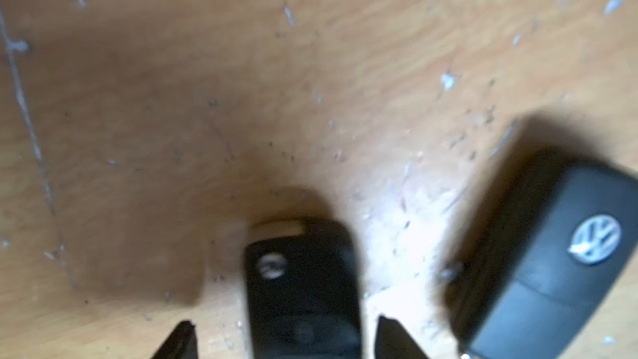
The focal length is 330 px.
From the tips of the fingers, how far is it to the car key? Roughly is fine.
2cm

